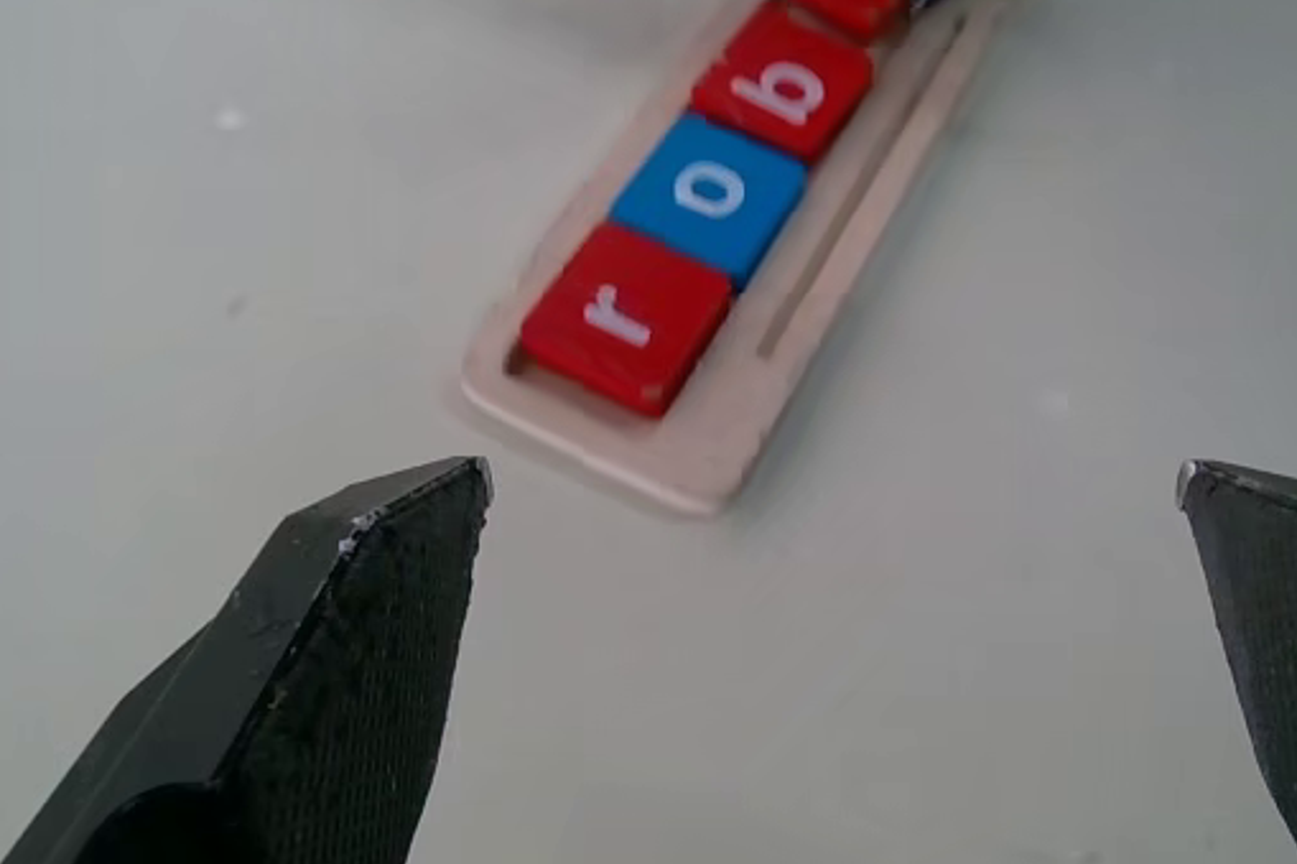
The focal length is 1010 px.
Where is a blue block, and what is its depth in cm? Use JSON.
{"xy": [714, 192], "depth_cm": 20.0}
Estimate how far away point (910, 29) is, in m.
0.22
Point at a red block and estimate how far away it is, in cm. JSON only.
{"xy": [630, 314], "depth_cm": 18.8}
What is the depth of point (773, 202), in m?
0.20
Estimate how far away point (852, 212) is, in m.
0.20
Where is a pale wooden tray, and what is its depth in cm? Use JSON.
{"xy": [686, 460], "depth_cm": 18.1}
